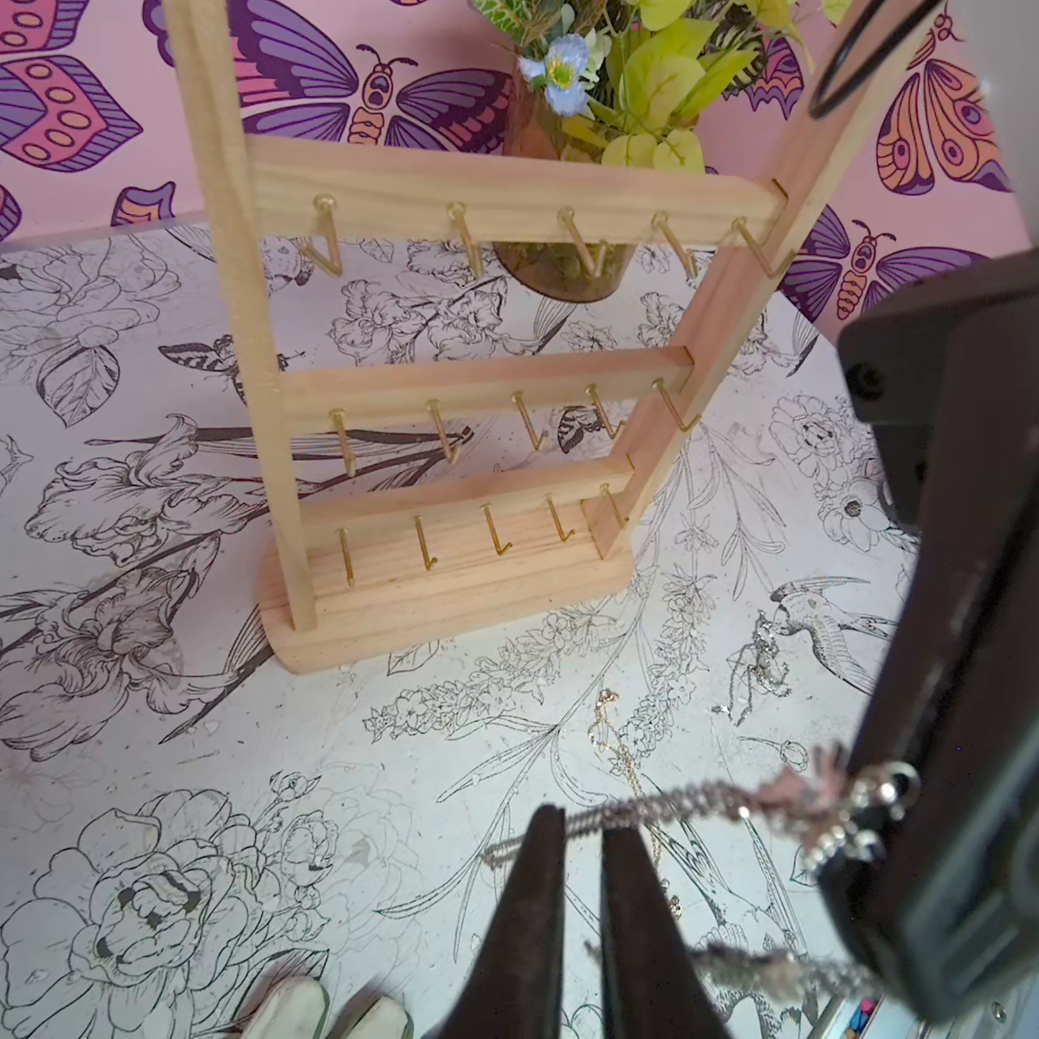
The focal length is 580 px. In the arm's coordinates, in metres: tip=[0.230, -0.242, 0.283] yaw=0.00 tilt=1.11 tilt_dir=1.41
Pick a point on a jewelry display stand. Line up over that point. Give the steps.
Jewelry display stand: at (483, 378)
Spot straight below the gripper: (436, 917)
Offset right in the picture: about -0.022 m (as if seen from straight overhead; perspective puts the point's pixel right of the landing spot)
Offset up in the picture: about 0.186 m
Picture right, in the arm's axes = (cos(yaw), sin(yaw)) = (cos(0.00), sin(0.00)) = (1.000, 0.000)
Picture up, in the arm's axes = (-sin(yaw), cos(yaw)) = (0.000, 1.000)
Move = offset right * picture right + offset up * picture up = -0.022 * (1.000, 0.000) + 0.186 * (0.000, 1.000) = (-0.022, 0.186) m
New position = tip + move = (0.230, -0.242) + (-0.022, 0.186) = (0.208, -0.056) m
Distance to move = sqrt((-0.022)^2 + 0.186^2) = 0.187 m
Already lined up (within 0.02 m)? 0.187 >= 0.02, so no
